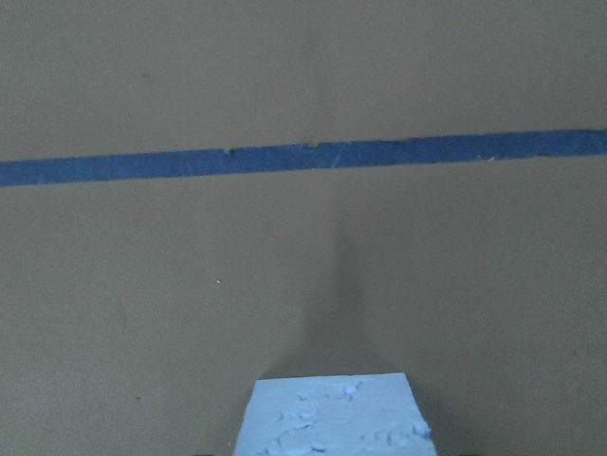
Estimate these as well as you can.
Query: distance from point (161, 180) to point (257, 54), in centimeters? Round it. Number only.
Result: 6
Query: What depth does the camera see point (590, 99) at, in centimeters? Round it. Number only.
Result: 17
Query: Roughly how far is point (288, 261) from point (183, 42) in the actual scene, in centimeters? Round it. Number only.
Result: 9
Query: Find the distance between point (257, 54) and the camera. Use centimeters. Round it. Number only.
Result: 17
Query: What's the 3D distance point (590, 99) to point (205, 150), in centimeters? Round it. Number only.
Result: 15
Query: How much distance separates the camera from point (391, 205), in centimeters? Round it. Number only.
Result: 17
